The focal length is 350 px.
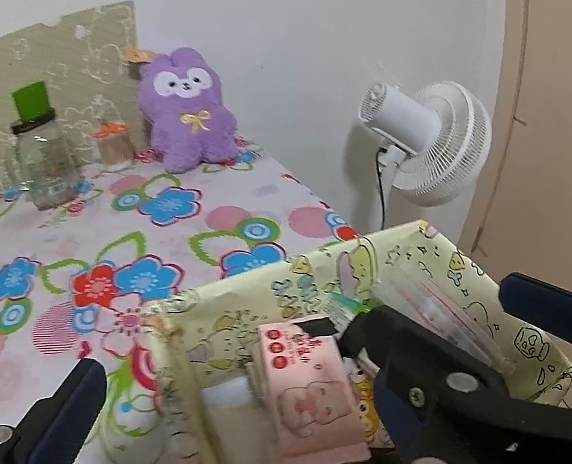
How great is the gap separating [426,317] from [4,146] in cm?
66.1

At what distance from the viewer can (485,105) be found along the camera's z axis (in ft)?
3.189

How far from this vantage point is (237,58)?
0.598m

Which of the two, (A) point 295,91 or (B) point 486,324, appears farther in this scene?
(A) point 295,91

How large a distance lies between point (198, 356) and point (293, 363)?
0.060m

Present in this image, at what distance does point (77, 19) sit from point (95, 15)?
31 millimetres

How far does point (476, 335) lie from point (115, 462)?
0.808 feet

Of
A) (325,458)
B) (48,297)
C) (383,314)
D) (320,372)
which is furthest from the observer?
(48,297)

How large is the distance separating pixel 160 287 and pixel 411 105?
1.886 feet

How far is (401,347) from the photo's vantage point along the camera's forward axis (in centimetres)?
8.9

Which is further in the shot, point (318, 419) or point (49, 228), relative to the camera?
point (49, 228)

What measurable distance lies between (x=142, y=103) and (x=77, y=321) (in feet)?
1.208

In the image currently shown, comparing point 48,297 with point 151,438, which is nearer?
point 151,438

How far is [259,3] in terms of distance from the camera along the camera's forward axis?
555mm

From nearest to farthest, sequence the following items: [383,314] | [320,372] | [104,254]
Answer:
[383,314] < [320,372] < [104,254]

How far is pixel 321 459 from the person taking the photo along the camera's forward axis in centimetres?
13.0

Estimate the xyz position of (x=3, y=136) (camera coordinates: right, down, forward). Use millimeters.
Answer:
(-477, -184, 444)

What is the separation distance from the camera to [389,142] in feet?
2.261

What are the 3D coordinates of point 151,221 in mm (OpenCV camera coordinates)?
(-161, -15, 400)

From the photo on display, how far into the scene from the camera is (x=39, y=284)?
306mm

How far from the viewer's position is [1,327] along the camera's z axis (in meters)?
0.254

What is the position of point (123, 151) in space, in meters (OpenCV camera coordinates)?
(-0.257, -0.136, 0.512)

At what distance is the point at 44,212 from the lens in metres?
0.427
